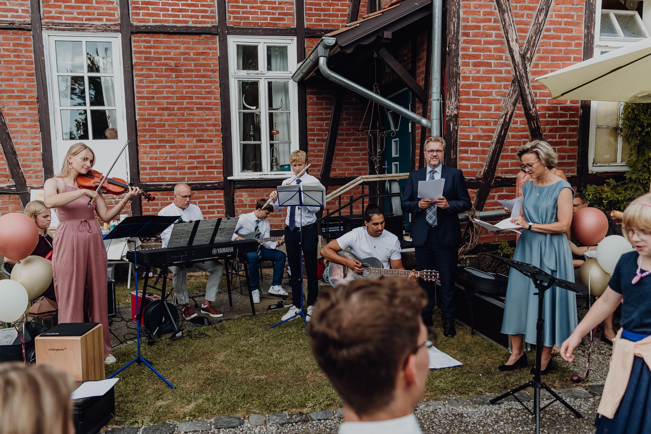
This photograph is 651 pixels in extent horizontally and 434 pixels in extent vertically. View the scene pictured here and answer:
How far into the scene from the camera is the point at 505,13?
17.8ft

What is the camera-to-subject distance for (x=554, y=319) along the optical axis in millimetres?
3581

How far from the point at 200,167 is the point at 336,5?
3.54m

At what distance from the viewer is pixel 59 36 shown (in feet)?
22.7

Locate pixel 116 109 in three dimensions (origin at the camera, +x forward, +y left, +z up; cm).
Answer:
(719, 330, 169)

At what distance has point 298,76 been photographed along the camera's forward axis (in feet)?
23.5

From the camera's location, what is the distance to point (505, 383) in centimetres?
356

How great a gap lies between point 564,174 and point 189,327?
4.92m

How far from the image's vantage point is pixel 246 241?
500cm

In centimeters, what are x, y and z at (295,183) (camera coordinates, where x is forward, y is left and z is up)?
(540, 36, 39)

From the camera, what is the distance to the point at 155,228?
4071 millimetres

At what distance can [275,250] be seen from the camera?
6.65 meters

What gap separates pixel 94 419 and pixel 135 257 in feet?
4.93

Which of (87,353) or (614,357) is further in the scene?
(87,353)

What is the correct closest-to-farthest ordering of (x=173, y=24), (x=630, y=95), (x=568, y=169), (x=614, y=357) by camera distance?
(x=614, y=357)
(x=630, y=95)
(x=568, y=169)
(x=173, y=24)

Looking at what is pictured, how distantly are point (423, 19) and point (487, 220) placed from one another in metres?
2.57

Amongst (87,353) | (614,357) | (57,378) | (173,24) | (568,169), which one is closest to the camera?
(57,378)

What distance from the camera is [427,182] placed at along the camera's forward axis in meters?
4.35

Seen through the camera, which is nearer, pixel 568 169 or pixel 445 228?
pixel 445 228

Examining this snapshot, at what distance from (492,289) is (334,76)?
320cm

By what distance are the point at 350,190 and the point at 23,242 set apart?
17.2 ft

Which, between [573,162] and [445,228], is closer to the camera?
[445,228]

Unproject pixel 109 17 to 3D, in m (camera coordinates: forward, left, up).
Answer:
(6.99, 3.31, 3.05)
